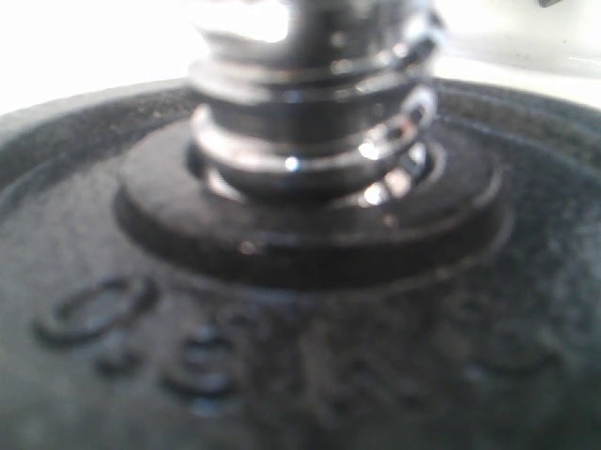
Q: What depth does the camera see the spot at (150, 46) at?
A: 29.8 cm
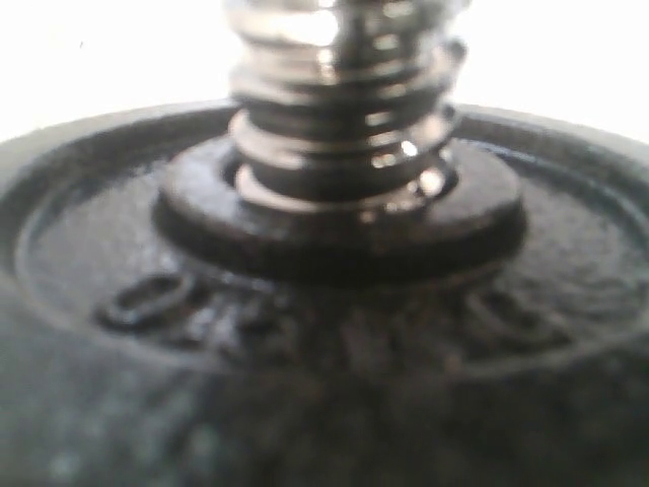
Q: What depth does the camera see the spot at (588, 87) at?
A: 26.8 cm
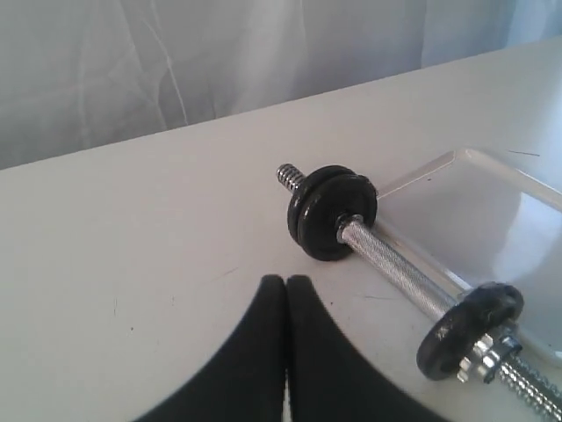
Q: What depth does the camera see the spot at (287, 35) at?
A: 69.0 cm
